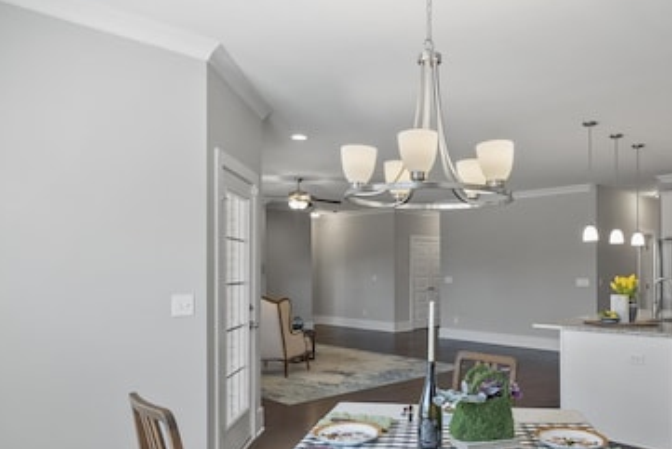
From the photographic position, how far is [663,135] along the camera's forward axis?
494 centimetres

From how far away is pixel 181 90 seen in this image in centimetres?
328

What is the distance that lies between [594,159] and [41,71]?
551 centimetres

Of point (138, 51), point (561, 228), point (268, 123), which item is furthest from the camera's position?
point (561, 228)

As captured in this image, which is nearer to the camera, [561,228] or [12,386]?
[12,386]

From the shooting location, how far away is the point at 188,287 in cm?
321

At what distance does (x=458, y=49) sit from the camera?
3240 mm

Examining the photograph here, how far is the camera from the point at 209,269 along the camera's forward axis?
3325 millimetres

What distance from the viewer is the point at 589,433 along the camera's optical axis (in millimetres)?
1841

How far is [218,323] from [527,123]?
314 centimetres

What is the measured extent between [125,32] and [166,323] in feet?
5.06

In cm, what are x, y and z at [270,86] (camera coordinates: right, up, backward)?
(-43, 95, -401)

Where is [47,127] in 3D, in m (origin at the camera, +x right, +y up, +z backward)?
(-1.36, 0.45, -2.87)

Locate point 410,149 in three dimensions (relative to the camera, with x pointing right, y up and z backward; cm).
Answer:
(28, 27, -200)

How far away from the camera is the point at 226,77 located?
369 cm

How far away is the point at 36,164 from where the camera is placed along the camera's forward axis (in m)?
2.83

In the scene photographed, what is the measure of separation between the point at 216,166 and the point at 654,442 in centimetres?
359

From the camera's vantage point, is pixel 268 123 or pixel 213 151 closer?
pixel 213 151

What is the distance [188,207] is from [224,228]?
33 cm

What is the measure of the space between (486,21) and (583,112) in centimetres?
198

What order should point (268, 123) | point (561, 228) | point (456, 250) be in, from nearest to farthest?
point (268, 123)
point (561, 228)
point (456, 250)

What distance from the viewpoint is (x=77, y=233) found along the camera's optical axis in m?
2.91
